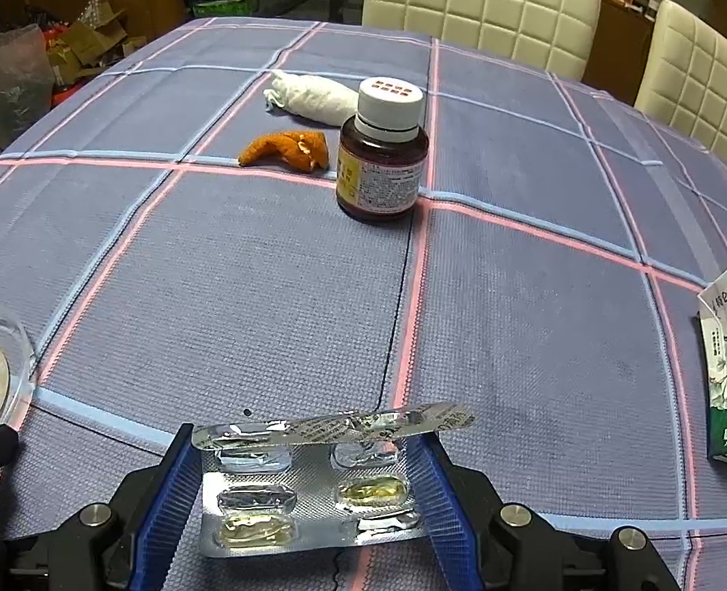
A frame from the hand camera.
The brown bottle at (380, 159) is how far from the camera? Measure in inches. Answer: Around 7.4 inches.
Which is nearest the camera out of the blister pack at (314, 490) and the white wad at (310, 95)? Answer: The blister pack is closest.
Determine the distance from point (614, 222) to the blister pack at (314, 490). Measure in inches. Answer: approx 10.6 inches
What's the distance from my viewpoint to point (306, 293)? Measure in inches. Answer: Roughly 7.3 inches.
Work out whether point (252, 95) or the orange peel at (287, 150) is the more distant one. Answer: Point (252, 95) is the farther one.
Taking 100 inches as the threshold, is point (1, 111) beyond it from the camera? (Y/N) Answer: N.
